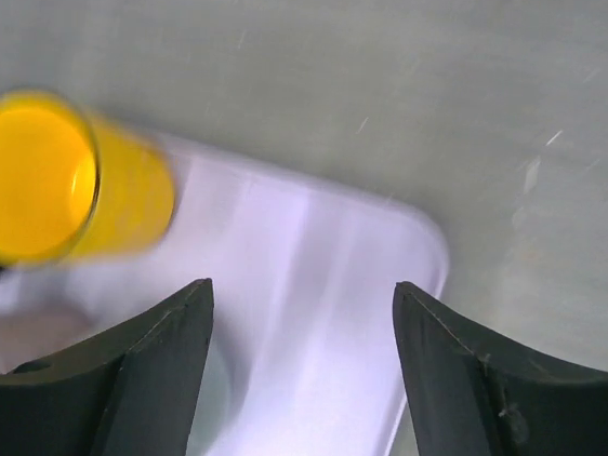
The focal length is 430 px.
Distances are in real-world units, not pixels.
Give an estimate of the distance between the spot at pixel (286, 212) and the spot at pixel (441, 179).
Close to 0.099 m.

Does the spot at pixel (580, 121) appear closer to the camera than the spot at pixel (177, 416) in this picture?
Nope

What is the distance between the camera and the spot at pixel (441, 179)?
Its depth is about 0.260 m.

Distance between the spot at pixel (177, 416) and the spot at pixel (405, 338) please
Approximately 0.070 m.

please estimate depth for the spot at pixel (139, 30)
Roughly 0.305 m.

